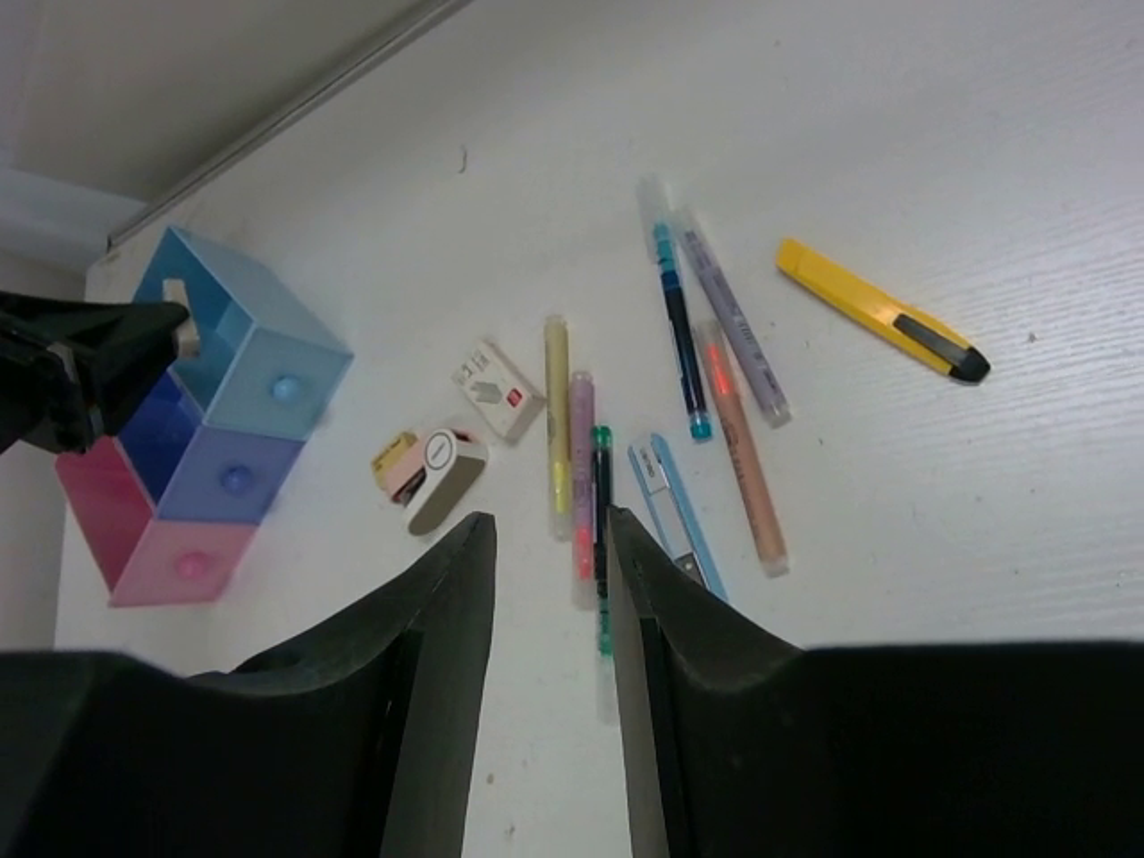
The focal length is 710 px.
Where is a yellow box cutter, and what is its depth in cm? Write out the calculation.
Position in the image: (916, 331)
Edges: (777, 251), (985, 373)
Size in the image = √((985 - 777)² + (373 - 251)²) = 241 px
Actual size ≈ 10.1 cm
Depth = focal length × actual size / size in the image = 710 × 10.1 / 241 = 29.8 cm
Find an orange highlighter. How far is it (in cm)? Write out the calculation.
Position in the image: (721, 379)
Edges: (704, 322), (779, 575)
Size in the image = √((779 - 704)² + (575 - 322)²) = 264 px
Actual size ≈ 12.1 cm
Depth = focal length × actual size / size in the image = 710 × 12.1 / 264 = 32.5 cm
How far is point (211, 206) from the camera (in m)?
0.63
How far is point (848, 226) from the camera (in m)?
0.31
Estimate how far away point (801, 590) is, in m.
0.30
